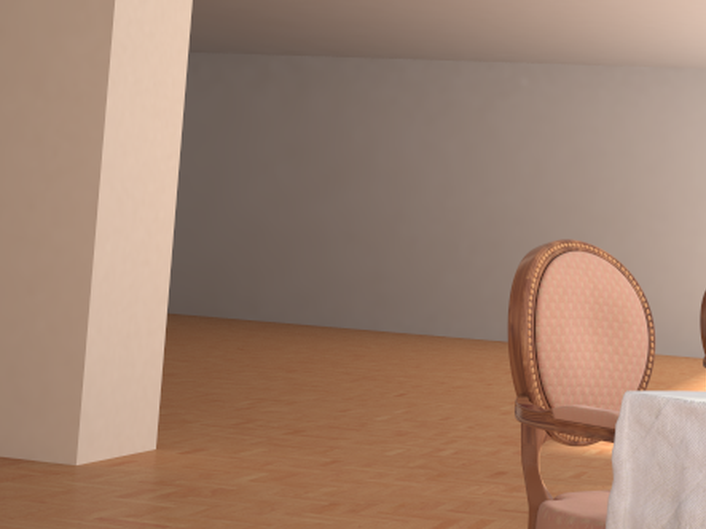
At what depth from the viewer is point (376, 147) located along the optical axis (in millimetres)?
20785

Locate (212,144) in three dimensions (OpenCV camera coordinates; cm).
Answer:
(-211, -183, 2168)

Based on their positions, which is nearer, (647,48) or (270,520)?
(270,520)

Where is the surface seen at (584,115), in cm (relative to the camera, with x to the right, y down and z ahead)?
(327, -211, 1976)

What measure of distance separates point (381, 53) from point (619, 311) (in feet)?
58.3

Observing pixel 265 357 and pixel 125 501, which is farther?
pixel 265 357

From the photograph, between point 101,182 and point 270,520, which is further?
point 101,182

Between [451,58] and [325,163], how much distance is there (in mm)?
2480

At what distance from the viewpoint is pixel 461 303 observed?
2029 cm

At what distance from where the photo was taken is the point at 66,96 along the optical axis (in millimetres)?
5725

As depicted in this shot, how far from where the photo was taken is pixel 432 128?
20.5 metres

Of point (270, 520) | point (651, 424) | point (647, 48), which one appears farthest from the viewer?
point (647, 48)

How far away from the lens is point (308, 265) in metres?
21.1

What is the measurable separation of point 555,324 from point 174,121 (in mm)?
3740

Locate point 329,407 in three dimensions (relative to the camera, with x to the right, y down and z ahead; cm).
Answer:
(-14, 87, 869)

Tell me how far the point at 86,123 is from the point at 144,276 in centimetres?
73

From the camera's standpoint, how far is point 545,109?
1996 cm

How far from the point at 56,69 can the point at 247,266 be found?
15710 mm

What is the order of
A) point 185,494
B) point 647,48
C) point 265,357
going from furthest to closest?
1. point 647,48
2. point 265,357
3. point 185,494

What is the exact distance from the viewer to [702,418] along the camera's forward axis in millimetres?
2061

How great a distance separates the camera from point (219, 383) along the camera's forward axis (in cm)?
989

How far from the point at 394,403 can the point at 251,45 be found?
40.3ft

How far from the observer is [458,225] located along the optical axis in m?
20.3
